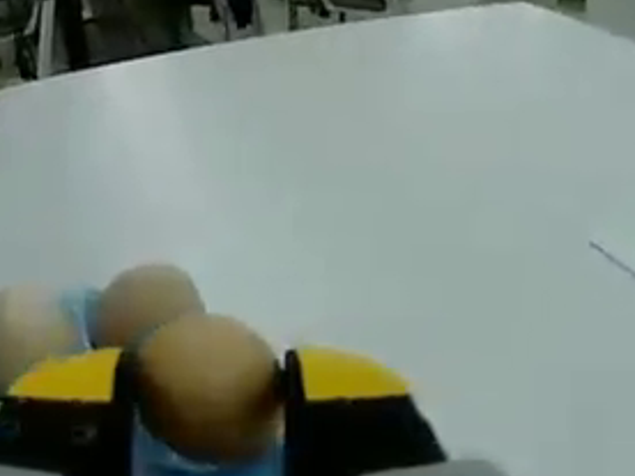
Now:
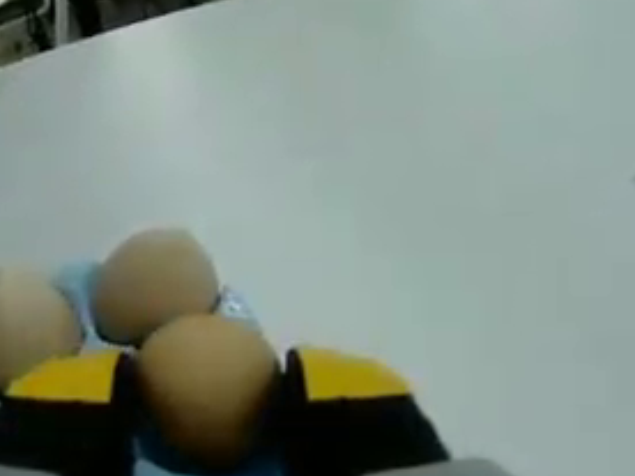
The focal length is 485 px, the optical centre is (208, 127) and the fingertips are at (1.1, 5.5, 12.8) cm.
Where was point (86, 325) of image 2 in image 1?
[85, 342]
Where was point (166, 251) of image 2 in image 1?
[159, 283]
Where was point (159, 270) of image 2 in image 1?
[154, 297]
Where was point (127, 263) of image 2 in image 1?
[124, 291]
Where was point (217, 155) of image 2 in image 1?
[205, 195]
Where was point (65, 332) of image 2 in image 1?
[67, 343]
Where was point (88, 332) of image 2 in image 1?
[87, 347]
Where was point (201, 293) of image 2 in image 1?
[193, 319]
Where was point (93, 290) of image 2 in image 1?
[92, 313]
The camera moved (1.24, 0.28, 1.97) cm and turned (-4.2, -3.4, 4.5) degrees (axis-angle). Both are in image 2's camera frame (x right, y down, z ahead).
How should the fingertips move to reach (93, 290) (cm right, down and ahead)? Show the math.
Same point in image 1: (92, 313)
Lens distortion: large, but it mostly cancels out here
Without the rotation = (92, 313) rotated by (4.2, 3.4, -4.5) degrees = (137, 278)
Disparity in x = 137 - 93 = 44 px
Pixels from centre = 137 - 208 = -71 px
Depth = (focal length × move right - pixels from centre × move ahead) / disparity = (485 × 1.24 - (-71) × 1.97) / 44 = (601.4 - (-139.87)) / 44 = 741.27 / 44 = 16.8 cm
Right of the camera ≈ -4.3 cm
Down from the camera ≈ 6.0 cm
From the fingertips = (right, down, depth) - fingertips = (-4.3, 6.0, 16.8) - (1.1, 5.5, 12.8) = (-5.4, 0.5, 4.0) cm
If I closed now, would that point be between the fingertips? no
